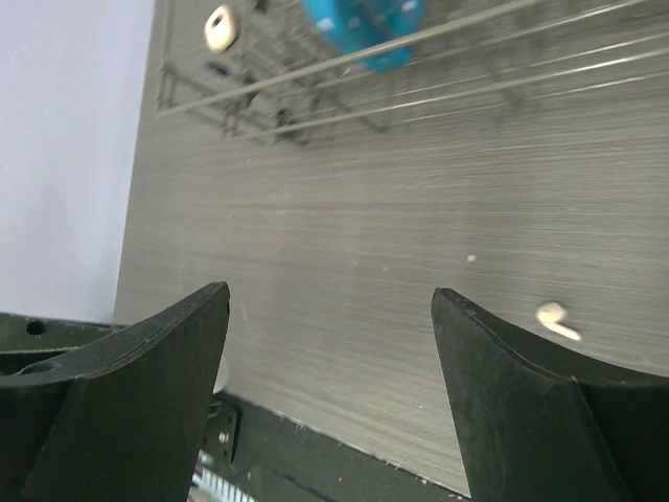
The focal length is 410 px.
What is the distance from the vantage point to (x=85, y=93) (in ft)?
2.220

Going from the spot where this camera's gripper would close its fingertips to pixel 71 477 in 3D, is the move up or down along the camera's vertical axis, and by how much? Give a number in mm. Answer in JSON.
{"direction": "down", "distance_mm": 20}

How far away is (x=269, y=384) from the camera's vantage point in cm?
45.7

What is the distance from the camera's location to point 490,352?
0.095 m

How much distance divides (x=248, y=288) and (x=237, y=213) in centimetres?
9.6

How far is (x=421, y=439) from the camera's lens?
1.140 feet

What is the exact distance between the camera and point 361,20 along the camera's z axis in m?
0.258

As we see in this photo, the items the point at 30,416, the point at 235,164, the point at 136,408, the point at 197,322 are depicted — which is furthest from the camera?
the point at 235,164

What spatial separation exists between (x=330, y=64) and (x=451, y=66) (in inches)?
7.00

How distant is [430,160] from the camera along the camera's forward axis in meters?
0.367

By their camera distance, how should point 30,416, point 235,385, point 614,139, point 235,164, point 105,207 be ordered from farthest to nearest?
point 105,207, point 235,164, point 235,385, point 614,139, point 30,416

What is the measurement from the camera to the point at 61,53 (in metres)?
0.644

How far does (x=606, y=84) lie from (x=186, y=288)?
1.686ft

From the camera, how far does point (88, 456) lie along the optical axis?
6.9 cm

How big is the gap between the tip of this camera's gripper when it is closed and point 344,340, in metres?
0.264

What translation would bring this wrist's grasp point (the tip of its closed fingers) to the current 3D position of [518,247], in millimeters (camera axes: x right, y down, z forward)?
(144, -20, 167)

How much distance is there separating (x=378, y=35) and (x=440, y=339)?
0.228 meters

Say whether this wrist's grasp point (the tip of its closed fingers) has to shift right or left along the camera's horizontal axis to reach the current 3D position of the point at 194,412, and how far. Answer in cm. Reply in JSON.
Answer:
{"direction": "left", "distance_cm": 3.8}

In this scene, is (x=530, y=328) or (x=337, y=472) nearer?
(x=530, y=328)

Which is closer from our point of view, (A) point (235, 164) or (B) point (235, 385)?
(B) point (235, 385)

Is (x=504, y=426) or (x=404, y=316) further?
(x=404, y=316)

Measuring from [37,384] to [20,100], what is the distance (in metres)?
0.739

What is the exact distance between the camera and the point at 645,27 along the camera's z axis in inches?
10.98

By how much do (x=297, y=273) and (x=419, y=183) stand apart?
16.4 centimetres

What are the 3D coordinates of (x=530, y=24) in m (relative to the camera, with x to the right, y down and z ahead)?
(0.154, -0.179, 0.320)

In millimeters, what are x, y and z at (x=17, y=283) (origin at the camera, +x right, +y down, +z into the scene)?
(-494, 52, 626)

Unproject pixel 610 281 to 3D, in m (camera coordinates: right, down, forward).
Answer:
(0.189, 0.021, 0.278)
